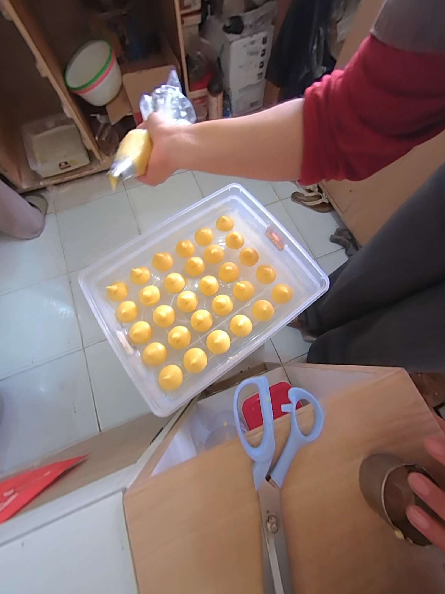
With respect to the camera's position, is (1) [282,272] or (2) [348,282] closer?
(1) [282,272]

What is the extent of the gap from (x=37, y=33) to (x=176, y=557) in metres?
1.673

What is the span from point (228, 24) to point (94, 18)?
595 millimetres

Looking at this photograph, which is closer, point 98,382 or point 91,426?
point 91,426

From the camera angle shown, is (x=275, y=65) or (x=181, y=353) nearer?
(x=181, y=353)

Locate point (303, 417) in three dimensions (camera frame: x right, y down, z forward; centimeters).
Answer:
(8.0, 11.9, 20.2)

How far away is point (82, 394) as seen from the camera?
0.820 meters

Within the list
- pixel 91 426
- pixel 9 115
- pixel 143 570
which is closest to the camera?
pixel 143 570

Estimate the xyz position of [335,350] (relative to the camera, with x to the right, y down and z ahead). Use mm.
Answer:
(369, 174, 666)

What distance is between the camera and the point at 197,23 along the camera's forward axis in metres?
0.962

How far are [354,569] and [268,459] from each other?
110mm

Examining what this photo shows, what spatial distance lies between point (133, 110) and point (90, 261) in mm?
739

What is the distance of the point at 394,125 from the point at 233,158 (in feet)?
0.557

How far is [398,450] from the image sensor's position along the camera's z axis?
0.639 ft

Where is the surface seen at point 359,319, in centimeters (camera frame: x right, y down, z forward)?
(43.5, 7.1, 64.7)

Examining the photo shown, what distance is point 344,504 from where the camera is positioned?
0.184 m

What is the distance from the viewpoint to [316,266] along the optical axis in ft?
1.196

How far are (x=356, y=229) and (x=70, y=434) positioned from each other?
1486mm

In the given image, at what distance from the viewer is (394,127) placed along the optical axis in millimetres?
205

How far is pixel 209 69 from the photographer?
104.8 cm

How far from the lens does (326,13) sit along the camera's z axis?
2.971ft

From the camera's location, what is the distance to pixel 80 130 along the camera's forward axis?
3.144ft

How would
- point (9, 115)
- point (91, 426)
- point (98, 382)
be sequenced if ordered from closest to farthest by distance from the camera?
point (91, 426)
point (98, 382)
point (9, 115)
